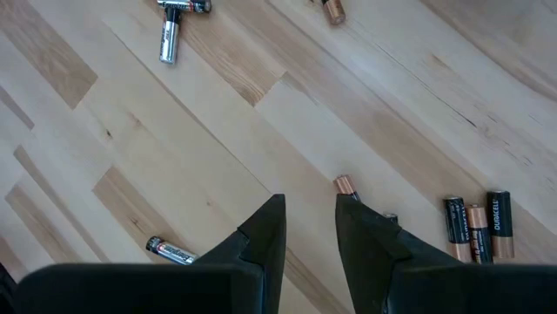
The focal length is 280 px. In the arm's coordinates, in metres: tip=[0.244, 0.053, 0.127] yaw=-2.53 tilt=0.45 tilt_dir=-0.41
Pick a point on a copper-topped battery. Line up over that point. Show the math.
Copper-topped battery: pixel (343, 181)
Going straight down, the gripper lands at: (333, 186)
Offset right in the image ≈ 0.009 m
Offset up in the image ≈ 0.004 m
Image right, in the arm's axes = (cos(yaw), sin(yaw)) = (cos(-2.53), sin(-2.53)) = (-0.819, -0.574)
Image up, in the arm's axes = (-sin(yaw), cos(yaw)) = (0.574, -0.819)
Move = offset right * image right + offset up * image up = 0.009 * (-0.819, -0.574) + 0.004 * (0.574, -0.819) = (-0.005, -0.008) m
Goal = tip + move = (0.244, 0.053) + (-0.005, -0.008) = (0.239, 0.045) m
Length of the move = sqrt((-0.005)^2 + (-0.008)^2) = 0.009 m
Lined up to begin with (within 0.02 m)? 0.009 < 0.02, so yes
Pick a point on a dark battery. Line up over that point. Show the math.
Dark battery: pixel (457, 219)
Going straight down, the gripper lands at: (333, 186)
Offset right in the image ≈ 0.093 m
Offset up in the image ≈ -0.022 m
Image right, in the arm's axes = (cos(yaw), sin(yaw)) = (cos(-2.53), sin(-2.53)) = (-0.819, -0.574)
Image up, in the arm's axes = (-sin(yaw), cos(yaw)) = (0.574, -0.819)
Move = offset right * image right + offset up * image up = 0.093 * (-0.819, -0.574) + (-0.022) * (0.574, -0.819) = (-0.089, -0.035) m
Goal = tip + move = (0.244, 0.053) + (-0.089, -0.035) = (0.155, 0.018) m
Length of the move = sqrt((-0.089)^2 + (-0.035)^2) = 0.096 m
Lined up to begin with (within 0.02 m)? 0.096 >= 0.02, so no
